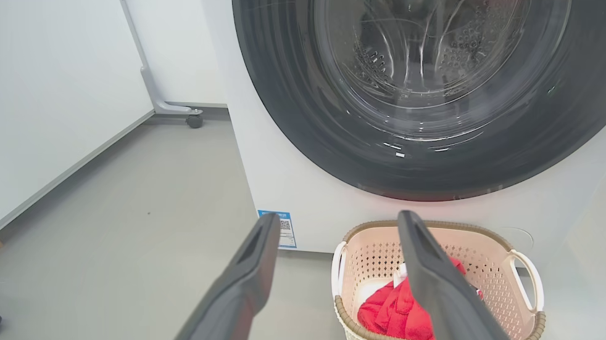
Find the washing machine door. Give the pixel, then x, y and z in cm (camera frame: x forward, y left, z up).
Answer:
(605, 74), at (26.8, -30.4, 9.7)

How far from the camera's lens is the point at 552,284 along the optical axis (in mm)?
495

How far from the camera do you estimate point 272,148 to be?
18.47 inches

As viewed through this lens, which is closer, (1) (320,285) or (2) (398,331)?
(2) (398,331)

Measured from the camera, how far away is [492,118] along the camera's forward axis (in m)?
0.355

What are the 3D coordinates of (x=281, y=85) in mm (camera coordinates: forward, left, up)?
(381, 26, 105)

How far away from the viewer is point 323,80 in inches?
15.53

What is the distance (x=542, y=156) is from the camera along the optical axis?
326 millimetres

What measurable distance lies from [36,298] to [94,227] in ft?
0.599

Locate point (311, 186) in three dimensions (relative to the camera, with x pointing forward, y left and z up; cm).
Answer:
(49.5, -1.5, -2.8)

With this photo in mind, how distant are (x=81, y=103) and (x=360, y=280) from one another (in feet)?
2.618

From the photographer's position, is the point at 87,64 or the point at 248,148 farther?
the point at 87,64

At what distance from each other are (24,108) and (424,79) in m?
0.792

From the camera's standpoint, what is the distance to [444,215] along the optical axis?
1.533 feet

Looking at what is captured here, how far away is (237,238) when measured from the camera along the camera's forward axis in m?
0.671

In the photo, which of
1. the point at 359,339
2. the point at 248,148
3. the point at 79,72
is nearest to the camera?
the point at 359,339

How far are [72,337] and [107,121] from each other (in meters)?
0.576

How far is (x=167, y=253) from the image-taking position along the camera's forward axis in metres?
0.660
